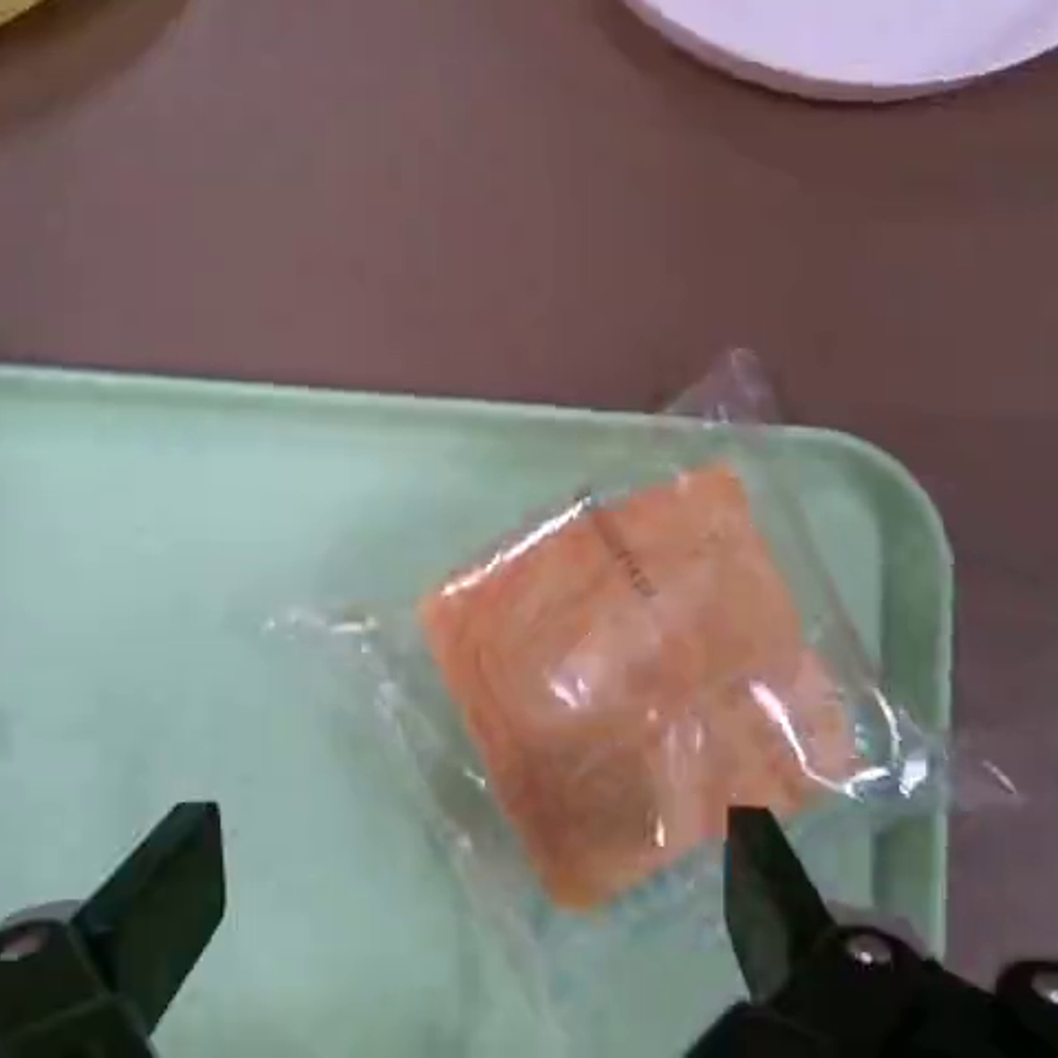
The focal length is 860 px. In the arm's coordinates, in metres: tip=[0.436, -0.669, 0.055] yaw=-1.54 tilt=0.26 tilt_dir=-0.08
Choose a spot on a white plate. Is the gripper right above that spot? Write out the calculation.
White plate: pixel (876, 34)
Where the gripper would land: (482, 801)
Offset right in the image ~ 0.104 m
Offset up in the image ~ 0.195 m
Image right, in the arm's axes = (cos(yaw), sin(yaw)) = (cos(-1.54), sin(-1.54)) = (0.031, -1.000)
Image up, in the arm's axes = (-sin(yaw), cos(yaw)) = (1.000, 0.031)
Move = offset right * image right + offset up * image up = 0.104 * (0.031, -1.000) + 0.195 * (1.000, 0.031) = (0.198, -0.098) m
Target = tip + move = (0.436, -0.669) + (0.198, -0.098) = (0.634, -0.767) m
Length of the move = sqrt(0.198**2 + (-0.098)**2) = 0.221 m
Lined up (within 0.02 m)? 0.221 >= 0.02, so no
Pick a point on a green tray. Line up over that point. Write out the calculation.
Green tray: pixel (146, 574)
Where the gripper would land: (482, 801)
Offset right in the image ~ -0.087 m
Offset up in the image ~ 0.051 m
Image right, in the arm's axes = (cos(yaw), sin(yaw)) = (cos(-1.54), sin(-1.54)) = (0.031, -1.000)
Image up, in the arm's axes = (-sin(yaw), cos(yaw)) = (1.000, 0.031)
Move = offset right * image right + offset up * image up = -0.087 * (0.031, -1.000) + 0.051 * (1.000, 0.031) = (0.048, 0.089) m
Target = tip + move = (0.436, -0.669) + (0.048, 0.089) = (0.484, -0.580) m
Length of the move = sqrt(0.048**2 + 0.089**2) = 0.101 m
Lined up already (within 0.02 m)? 0.101 >= 0.02, so no
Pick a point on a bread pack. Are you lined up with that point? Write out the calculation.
Bread pack: pixel (642, 662)
Where the gripper would land: (482, 801)
Offset right in the image ~ 0.033 m
Offset up in the image ~ 0.028 m
Image right, in the arm's axes = (cos(yaw), sin(yaw)) = (cos(-1.54), sin(-1.54)) = (0.031, -1.000)
Image up, in the arm's axes = (-sin(yaw), cos(yaw)) = (1.000, 0.031)
Move = offset right * image right + offset up * image up = 0.033 * (0.031, -1.000) + 0.028 * (1.000, 0.031) = (0.029, -0.032) m
Target = tip + move = (0.436, -0.669) + (0.029, -0.032) = (0.465, -0.701) m
Length of the move = sqrt(0.029**2 + (-0.032)**2) = 0.043 m
Lined up (within 0.02 m)? 0.043 >= 0.02, so no
